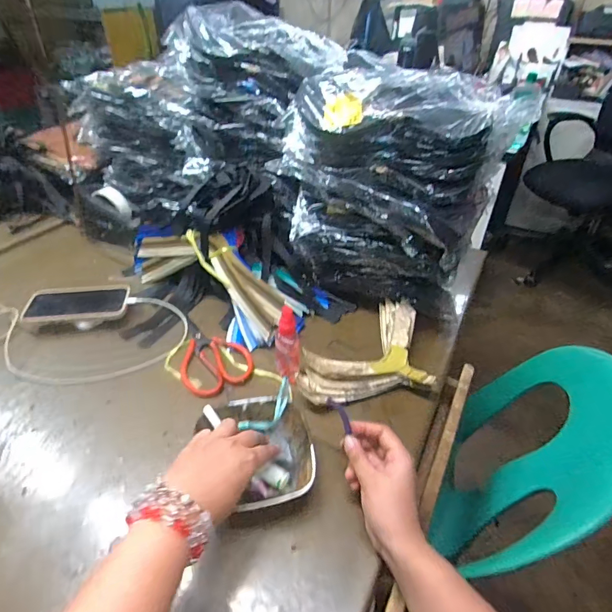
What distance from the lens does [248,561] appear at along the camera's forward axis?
1.288 ft

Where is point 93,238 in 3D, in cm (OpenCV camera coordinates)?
(-48.3, -15.4, 91.9)

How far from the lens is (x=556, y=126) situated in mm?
2077

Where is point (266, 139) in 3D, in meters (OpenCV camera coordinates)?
(-0.064, -0.271, 0.658)

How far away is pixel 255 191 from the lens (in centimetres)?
67.5

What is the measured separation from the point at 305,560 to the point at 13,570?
0.916 feet

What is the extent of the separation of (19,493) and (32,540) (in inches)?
2.34

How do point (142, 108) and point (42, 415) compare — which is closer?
point (42, 415)

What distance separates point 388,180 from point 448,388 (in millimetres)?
314

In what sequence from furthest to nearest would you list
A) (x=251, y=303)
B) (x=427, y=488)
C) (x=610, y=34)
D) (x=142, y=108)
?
(x=610, y=34)
(x=142, y=108)
(x=251, y=303)
(x=427, y=488)

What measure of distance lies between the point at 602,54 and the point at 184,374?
270.3cm

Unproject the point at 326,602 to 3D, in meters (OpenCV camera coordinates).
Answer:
(0.019, 0.269, 0.366)

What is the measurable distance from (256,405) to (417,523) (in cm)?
21.7

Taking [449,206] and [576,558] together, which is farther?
[576,558]

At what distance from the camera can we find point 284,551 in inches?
15.70

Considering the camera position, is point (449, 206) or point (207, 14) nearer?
point (449, 206)

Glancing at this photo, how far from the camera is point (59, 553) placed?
398mm

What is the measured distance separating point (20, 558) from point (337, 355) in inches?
17.23

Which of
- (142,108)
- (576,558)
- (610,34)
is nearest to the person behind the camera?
(142,108)

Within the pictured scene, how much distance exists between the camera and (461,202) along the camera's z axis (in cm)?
56.3

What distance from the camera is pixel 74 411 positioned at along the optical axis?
20.75 inches

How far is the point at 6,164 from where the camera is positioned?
3.052 ft

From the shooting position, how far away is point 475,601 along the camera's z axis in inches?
13.20
